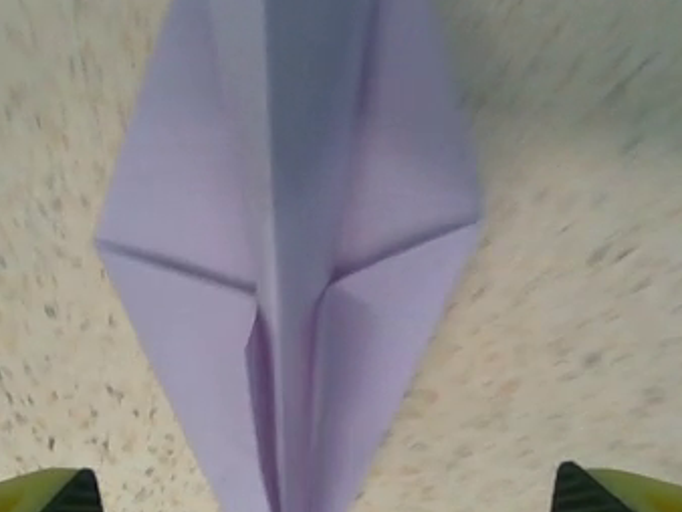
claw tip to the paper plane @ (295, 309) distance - 14.3 cm
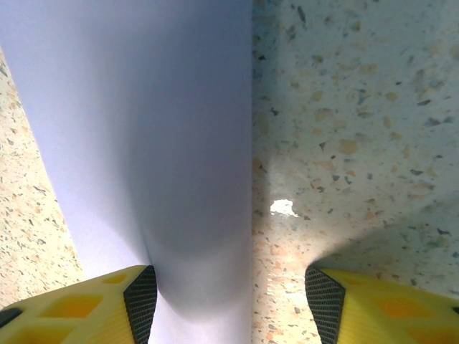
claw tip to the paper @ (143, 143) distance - 5.3 cm
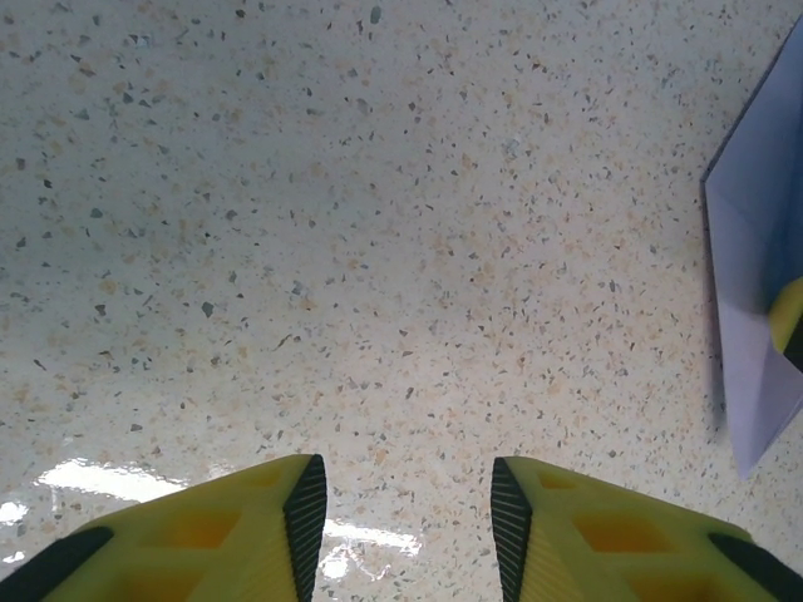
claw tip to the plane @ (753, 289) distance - 22.5 cm
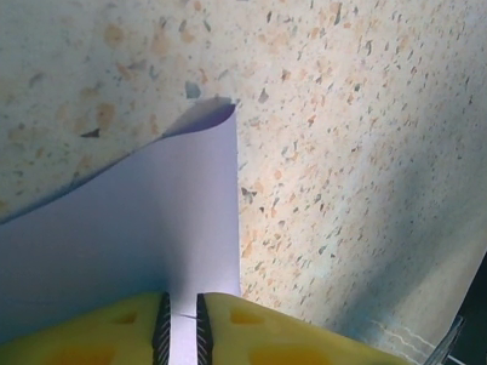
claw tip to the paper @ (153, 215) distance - 2.6 cm
